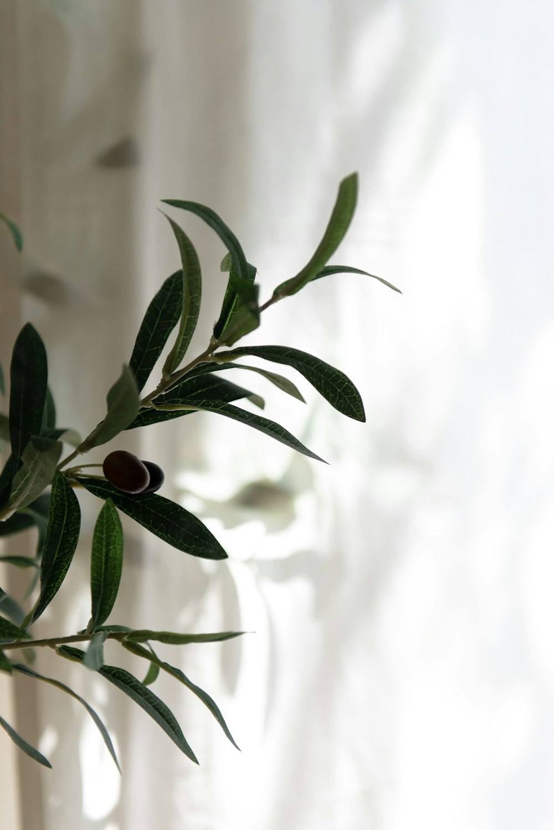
Prompt: Sanity check: how long is the pair of olives near [132, 473] really?
Response: 2.6 centimeters

Prompt: Report the depth value at the dark green leaf near [257, 424].
Response: 38.9 centimeters

Prompt: What distance is the pair of olives near [132, 473] from the camera at?
Response: 38.2 centimeters

